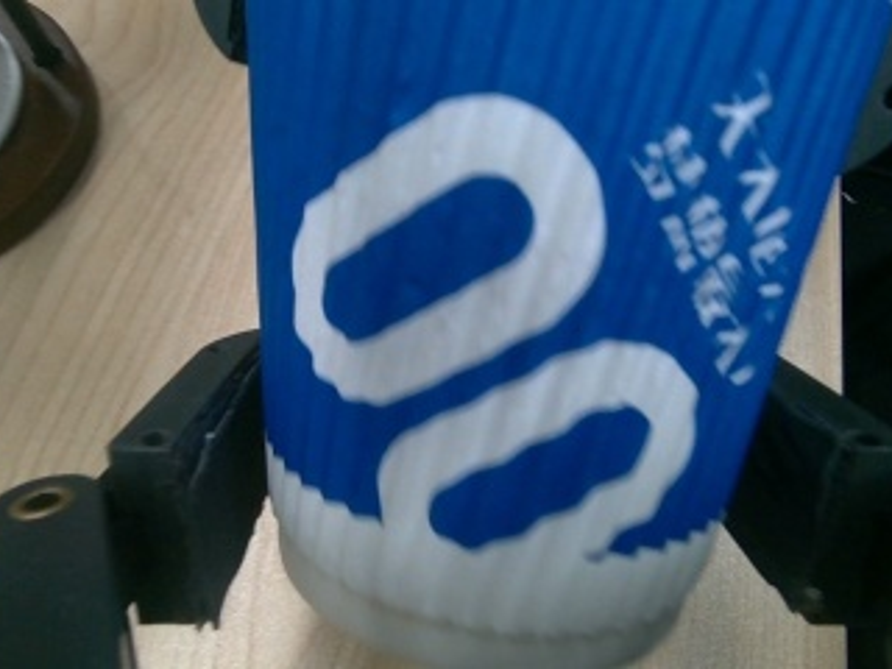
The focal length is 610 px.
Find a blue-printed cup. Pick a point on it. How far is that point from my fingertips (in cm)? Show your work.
Where the fingertips would meet: pixel (471, 368), depth ~ 11.2 cm
Blue-printed cup: pixel (547, 165), depth ~ 4.8 cm
Forward = object depth - fingertip depth = 4.8 - 11.2 = -6.4 cm
Right of the fingertips ~ 0.0 cm
Down from the fingertips ~ -2.0 cm
Straight-line distance = sqrt(forward**2 + right**2 + down**2) = sqrt((-6.4)**2 + 0.0**2 + (-2.0)**2) = 6.7 cm
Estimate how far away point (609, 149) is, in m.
0.047
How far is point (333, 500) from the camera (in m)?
0.064
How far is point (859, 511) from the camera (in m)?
0.066
